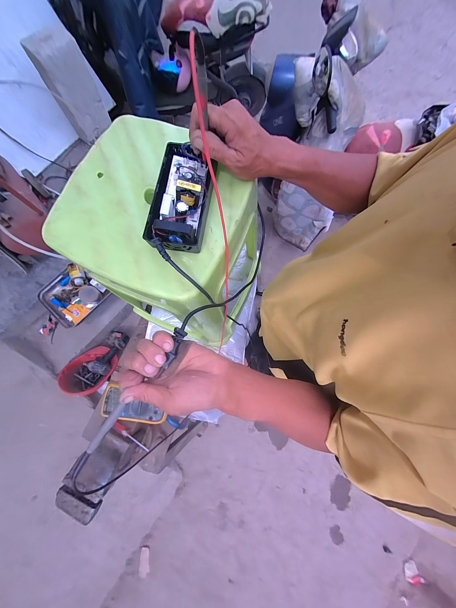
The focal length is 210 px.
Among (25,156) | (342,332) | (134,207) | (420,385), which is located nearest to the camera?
(420,385)

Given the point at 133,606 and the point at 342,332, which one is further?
the point at 133,606

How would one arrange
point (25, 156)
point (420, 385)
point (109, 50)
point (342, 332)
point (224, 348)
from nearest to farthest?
point (420, 385) → point (342, 332) → point (224, 348) → point (25, 156) → point (109, 50)

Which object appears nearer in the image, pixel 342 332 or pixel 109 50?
pixel 342 332

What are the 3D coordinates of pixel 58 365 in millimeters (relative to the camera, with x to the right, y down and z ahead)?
(-878, 316, 1074)

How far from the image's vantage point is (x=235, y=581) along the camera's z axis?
3.675 feet

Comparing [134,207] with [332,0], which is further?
[332,0]

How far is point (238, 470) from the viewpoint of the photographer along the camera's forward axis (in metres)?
1.26

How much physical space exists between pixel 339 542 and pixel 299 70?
2.19 meters

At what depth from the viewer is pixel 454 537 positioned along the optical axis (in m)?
0.18

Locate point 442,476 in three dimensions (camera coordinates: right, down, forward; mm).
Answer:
(161, 130, 156)

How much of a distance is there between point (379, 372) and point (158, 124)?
1.603 feet

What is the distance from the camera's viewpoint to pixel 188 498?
3.996ft

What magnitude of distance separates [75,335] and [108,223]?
1.05 metres

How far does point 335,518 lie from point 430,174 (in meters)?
1.74

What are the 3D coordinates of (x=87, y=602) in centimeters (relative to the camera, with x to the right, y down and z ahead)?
(-72.2, 153.3, 106.5)

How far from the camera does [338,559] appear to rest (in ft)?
3.74

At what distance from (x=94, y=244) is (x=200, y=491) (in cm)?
151.1

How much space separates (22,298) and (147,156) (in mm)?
1099

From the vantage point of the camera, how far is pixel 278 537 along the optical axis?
1.17 meters

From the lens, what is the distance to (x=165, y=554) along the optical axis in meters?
1.14

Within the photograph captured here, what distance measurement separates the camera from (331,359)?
266mm

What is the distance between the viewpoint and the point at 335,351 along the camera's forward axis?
0.838 ft
